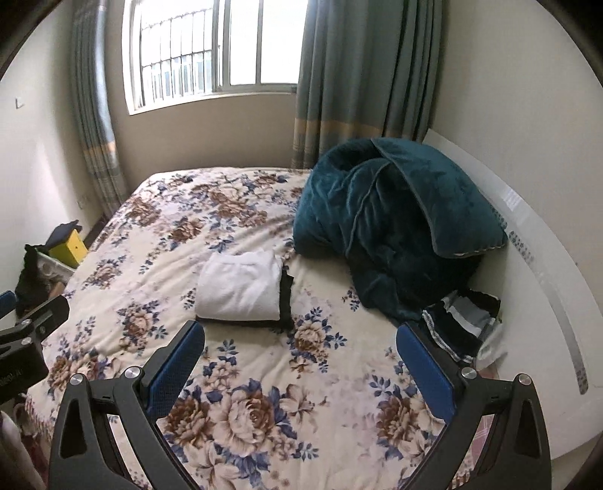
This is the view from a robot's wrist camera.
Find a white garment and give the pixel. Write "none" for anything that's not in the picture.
239,288
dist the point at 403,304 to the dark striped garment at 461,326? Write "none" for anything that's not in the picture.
As the crow flies, the point at 403,304 to the dark striped garment at 461,326 is 27.1 cm.
